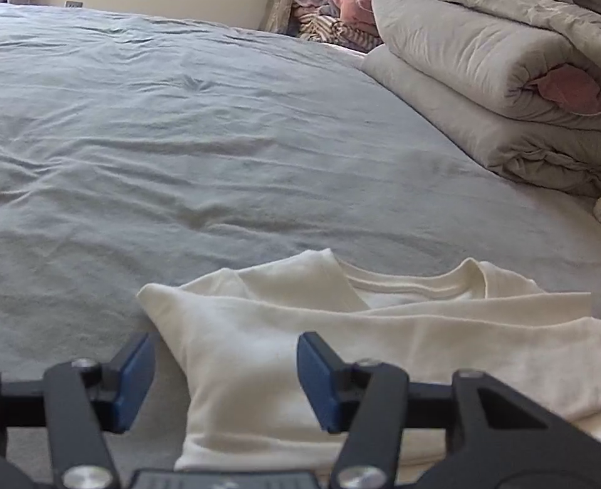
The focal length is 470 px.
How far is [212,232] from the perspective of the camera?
345mm

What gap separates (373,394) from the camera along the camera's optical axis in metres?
0.09

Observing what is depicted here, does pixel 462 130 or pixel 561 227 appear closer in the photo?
pixel 561 227

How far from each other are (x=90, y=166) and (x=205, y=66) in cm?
46.8

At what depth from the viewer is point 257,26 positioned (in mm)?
2166

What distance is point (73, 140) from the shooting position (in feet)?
1.35

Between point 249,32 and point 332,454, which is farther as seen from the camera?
point 249,32

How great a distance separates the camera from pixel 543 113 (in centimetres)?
66.8

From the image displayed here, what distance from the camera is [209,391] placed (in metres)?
0.20

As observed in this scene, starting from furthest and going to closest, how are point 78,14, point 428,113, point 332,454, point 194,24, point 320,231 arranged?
point 194,24 → point 78,14 → point 428,113 → point 320,231 → point 332,454

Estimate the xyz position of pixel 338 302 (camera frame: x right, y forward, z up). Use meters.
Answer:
(0.025, 0.302, -0.037)

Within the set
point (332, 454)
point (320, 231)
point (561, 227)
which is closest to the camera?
point (332, 454)

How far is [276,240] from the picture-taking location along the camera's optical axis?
1.181 feet

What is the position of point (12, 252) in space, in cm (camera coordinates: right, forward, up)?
(-18.0, 25.6, -0.6)

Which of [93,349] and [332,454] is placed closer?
[332,454]

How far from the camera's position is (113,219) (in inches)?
12.65

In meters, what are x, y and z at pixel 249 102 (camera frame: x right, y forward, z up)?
(-0.070, 0.647, 0.203)

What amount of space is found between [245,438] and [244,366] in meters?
0.04

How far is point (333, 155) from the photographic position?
0.56 metres

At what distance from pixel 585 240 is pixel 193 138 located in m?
0.53

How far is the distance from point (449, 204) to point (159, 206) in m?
0.33

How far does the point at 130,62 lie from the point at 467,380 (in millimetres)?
754

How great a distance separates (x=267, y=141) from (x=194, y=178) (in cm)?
14.2
